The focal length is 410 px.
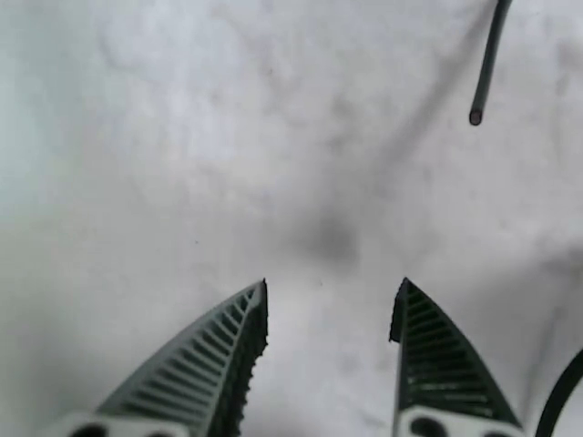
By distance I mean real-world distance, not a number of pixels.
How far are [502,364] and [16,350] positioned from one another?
0.559ft

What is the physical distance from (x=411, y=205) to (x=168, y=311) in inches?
3.50

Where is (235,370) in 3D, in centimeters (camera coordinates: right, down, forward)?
(-1.1, 3.6, 9.5)

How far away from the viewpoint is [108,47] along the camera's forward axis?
0.428 ft

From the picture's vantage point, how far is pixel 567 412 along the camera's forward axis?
0.455 feet

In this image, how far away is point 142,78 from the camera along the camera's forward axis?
0.131 m

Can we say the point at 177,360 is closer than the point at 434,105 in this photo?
Yes

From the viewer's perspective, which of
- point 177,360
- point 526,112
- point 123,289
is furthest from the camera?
point 123,289

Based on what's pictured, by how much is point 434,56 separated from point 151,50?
0.281 feet

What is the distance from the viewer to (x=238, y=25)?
0.412 feet

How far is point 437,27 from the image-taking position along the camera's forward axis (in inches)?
4.72

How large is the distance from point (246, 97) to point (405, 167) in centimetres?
5.4

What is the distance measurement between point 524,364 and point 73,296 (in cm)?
15.4

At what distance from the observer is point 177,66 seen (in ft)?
0.424

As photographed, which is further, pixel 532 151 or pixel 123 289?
pixel 123 289

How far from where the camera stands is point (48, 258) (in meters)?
0.144

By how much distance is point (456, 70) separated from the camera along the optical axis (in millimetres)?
121

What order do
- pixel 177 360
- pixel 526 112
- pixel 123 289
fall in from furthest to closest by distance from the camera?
pixel 123 289
pixel 526 112
pixel 177 360

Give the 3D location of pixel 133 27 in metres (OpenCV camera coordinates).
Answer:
(-0.046, -0.058, 0.129)

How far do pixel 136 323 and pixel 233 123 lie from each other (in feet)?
0.254

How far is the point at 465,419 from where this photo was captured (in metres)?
0.077

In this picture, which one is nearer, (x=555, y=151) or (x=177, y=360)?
(x=177, y=360)

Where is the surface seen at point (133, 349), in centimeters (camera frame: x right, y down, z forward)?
(-5.3, 4.8, 14.7)
